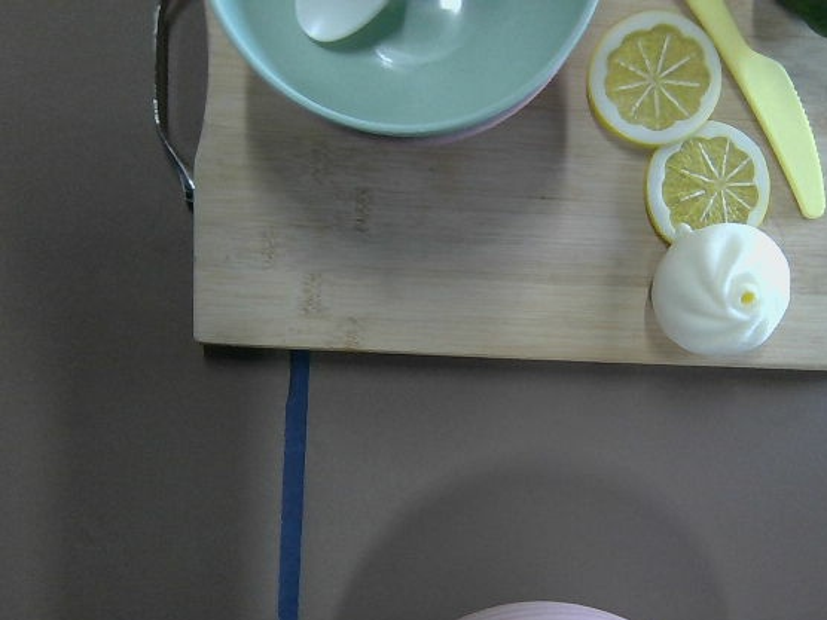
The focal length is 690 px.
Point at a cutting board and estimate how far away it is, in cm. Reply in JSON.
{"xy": [503, 241], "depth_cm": 31.0}
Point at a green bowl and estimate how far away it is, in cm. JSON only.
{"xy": [438, 67], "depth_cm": 27.8}
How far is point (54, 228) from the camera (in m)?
0.30
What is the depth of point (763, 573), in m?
0.35
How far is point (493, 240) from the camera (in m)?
0.31
